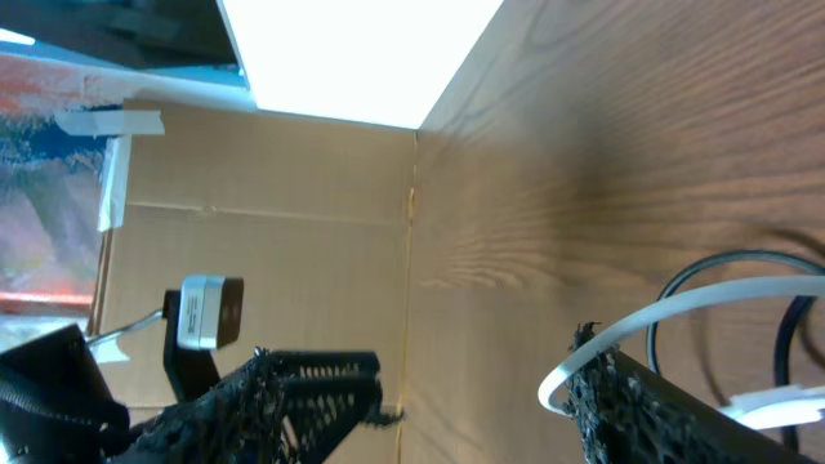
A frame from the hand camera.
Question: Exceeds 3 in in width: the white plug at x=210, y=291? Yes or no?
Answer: no

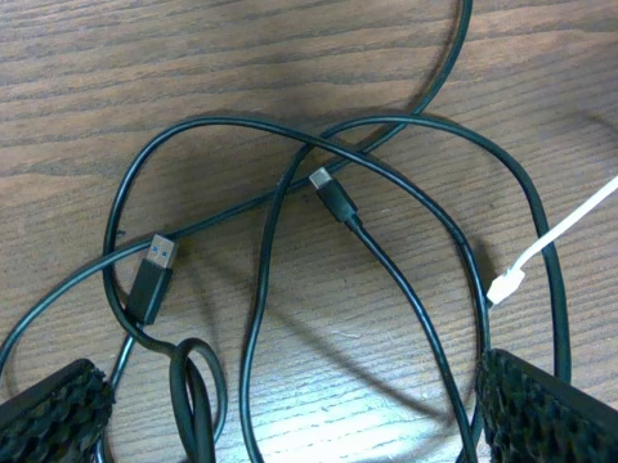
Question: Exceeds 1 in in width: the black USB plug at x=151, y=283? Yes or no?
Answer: no

